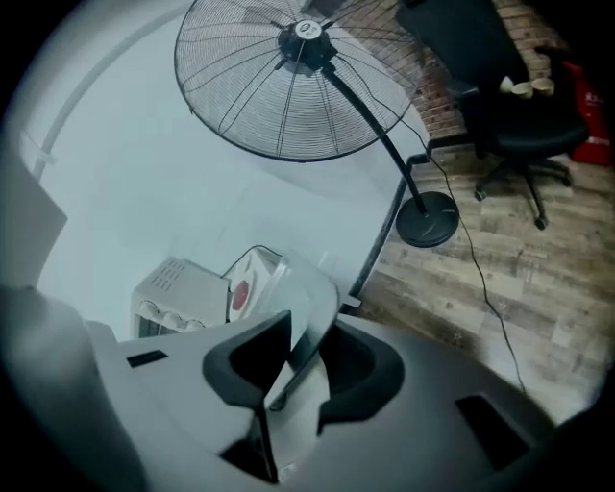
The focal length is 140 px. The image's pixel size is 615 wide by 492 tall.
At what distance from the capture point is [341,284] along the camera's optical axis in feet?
2.748

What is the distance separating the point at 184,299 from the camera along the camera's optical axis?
0.300m

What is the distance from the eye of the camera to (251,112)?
1.089 feet

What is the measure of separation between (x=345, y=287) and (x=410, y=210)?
0.686 metres

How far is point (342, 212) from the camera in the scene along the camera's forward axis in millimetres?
748

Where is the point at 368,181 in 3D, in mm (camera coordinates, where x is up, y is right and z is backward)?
(361, 355, -792)

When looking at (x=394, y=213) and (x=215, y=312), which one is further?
(x=394, y=213)

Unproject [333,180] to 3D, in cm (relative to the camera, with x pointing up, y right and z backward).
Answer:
(30.9, 12.6, -69.0)

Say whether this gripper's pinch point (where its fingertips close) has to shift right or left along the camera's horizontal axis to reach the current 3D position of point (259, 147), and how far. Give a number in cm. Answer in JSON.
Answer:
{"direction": "left", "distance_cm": 14.4}

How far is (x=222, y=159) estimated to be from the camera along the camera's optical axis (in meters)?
0.465

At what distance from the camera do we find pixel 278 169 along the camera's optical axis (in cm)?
56.7

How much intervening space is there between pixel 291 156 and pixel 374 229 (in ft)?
2.257

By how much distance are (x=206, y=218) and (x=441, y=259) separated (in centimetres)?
115.9

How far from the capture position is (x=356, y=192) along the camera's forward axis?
76.7 centimetres

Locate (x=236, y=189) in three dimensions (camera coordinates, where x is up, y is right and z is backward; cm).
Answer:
(20.2, -27.9, -51.2)

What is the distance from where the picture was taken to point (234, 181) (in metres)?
0.503

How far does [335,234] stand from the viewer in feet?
2.472

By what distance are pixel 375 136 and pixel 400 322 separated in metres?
0.912

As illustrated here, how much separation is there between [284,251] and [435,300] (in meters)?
0.816

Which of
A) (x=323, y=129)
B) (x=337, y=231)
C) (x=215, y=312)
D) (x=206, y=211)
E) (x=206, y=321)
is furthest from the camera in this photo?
(x=337, y=231)

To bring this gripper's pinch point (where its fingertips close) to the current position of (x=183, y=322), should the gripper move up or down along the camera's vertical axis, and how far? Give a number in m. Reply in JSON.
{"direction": "down", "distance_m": 0.143}

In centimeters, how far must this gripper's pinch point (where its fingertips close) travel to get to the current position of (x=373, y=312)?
92.4

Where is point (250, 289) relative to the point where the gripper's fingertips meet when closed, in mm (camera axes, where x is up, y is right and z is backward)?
(-65, -137, -227)

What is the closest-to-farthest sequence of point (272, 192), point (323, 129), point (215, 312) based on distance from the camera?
point (215, 312), point (323, 129), point (272, 192)

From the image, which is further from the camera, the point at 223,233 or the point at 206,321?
the point at 223,233

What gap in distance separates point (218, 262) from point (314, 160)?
52.3 centimetres

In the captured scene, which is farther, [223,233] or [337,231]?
[337,231]
